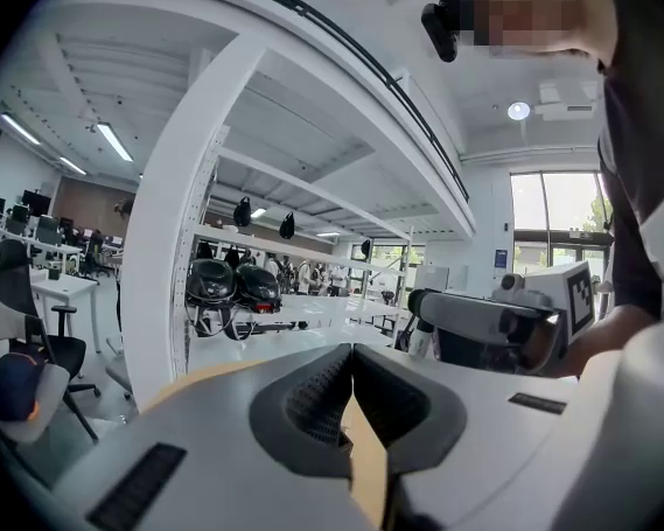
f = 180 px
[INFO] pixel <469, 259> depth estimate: 3607 millimeters
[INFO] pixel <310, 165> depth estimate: 2453 millimeters
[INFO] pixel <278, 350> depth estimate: 1363 millimeters
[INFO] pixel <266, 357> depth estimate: 1221 millimeters
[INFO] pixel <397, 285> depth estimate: 5285 millimeters
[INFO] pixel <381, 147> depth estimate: 1509 millimeters
